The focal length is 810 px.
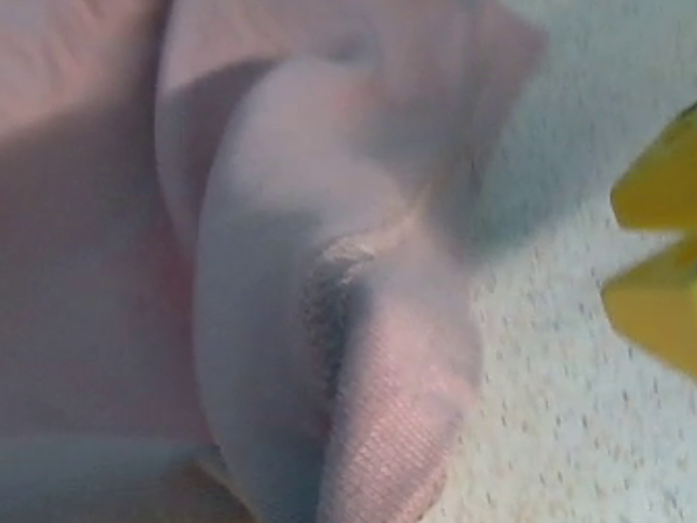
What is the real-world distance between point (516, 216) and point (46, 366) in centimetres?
21.0

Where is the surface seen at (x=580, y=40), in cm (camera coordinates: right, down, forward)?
(12.2, -11.7, 43.6)

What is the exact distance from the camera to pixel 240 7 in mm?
330

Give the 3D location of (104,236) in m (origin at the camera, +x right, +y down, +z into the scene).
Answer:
(-0.084, -0.009, 0.272)

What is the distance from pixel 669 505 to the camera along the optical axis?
321mm

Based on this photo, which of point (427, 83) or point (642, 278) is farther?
point (427, 83)

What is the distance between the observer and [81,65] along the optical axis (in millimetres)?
298

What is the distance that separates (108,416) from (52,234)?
6.6cm

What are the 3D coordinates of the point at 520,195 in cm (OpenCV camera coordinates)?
(7.6, -2.9, 36.7)

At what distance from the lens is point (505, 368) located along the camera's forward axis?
0.321 m

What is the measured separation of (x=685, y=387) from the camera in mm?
352

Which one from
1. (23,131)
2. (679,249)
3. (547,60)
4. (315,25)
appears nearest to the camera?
(679,249)

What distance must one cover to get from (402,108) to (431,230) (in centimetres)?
5.6

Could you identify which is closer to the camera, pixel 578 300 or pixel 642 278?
pixel 642 278

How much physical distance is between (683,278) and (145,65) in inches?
8.38

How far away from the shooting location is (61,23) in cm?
30.2

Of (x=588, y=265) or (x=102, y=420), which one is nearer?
(x=102, y=420)

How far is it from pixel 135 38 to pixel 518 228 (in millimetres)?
179

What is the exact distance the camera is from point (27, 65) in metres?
0.288

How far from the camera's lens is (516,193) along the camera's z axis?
36.6 cm

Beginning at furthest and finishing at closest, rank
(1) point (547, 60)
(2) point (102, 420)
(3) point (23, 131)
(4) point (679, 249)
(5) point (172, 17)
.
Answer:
1. (1) point (547, 60)
2. (5) point (172, 17)
3. (3) point (23, 131)
4. (2) point (102, 420)
5. (4) point (679, 249)

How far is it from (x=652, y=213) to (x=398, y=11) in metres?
0.166

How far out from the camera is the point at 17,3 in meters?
0.299
